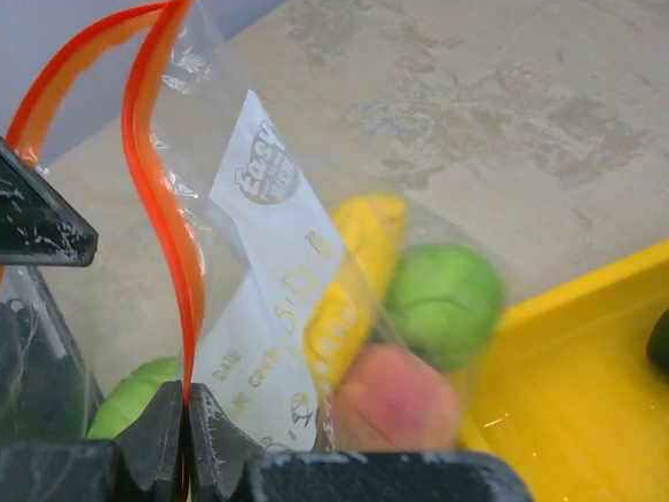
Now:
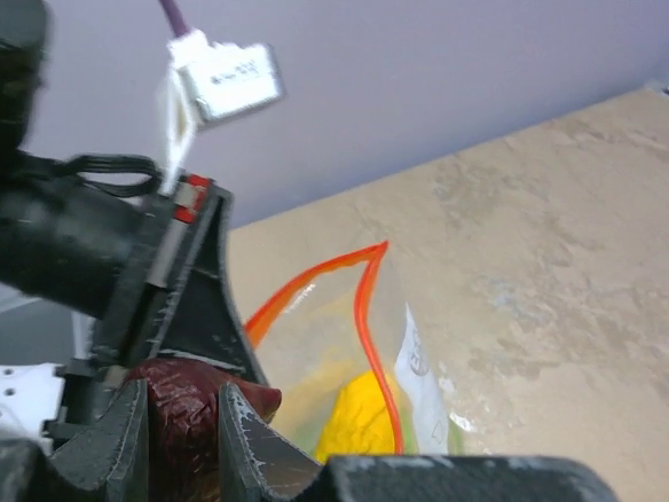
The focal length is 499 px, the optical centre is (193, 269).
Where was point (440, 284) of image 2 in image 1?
[315, 125]
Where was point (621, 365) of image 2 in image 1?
[500, 149]
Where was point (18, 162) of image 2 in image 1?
moved
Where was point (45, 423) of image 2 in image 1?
out of view
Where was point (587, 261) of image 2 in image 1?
[450, 60]
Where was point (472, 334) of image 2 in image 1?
[356, 163]
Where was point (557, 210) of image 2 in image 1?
[412, 18]
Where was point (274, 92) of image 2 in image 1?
moved
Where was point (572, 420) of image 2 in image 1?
[466, 216]
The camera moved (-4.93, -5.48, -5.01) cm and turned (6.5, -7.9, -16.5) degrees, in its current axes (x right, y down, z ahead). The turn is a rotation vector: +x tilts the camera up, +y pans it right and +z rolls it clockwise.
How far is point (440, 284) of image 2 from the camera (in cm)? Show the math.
In image 1: (315, 125)
Lens distortion: small
Without the rotation = (315, 125) rotated by (-6.5, 7.9, 16.5) degrees = (416, 230)
Disparity in y = 230 − 284 = -54 px
Pixels from centre = 230 − 269 = -39 px
Depth = (focal length × move down − pixels from centre × move ahead) ÷ disparity = (499 × (-5.48) − (-39) × (-5.01)) ÷ (-54) = (-2734.52 − 195.39) ÷ (-54) = -2929.91 ÷ (-54) = 54.3 cm
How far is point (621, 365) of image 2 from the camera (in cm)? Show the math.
In image 1: (500, 149)
Lens distortion: too large to triangulate
Estimated depth ≈ 43.6 cm
